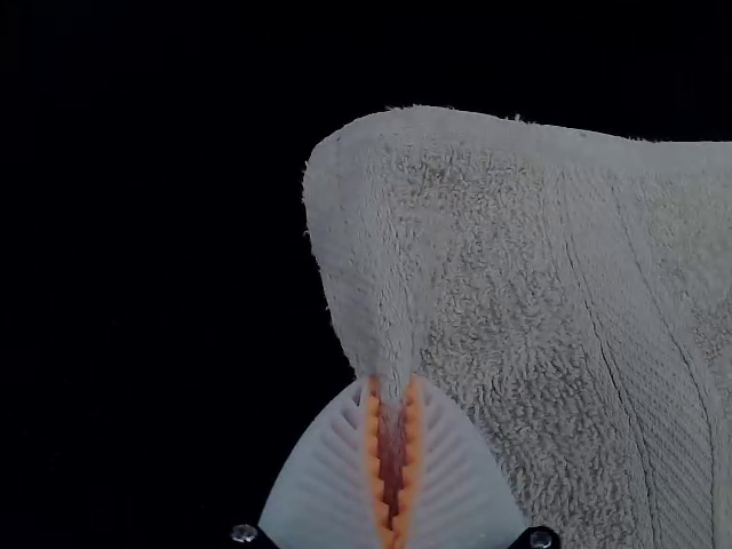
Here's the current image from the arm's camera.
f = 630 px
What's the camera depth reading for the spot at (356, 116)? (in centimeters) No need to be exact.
22 cm
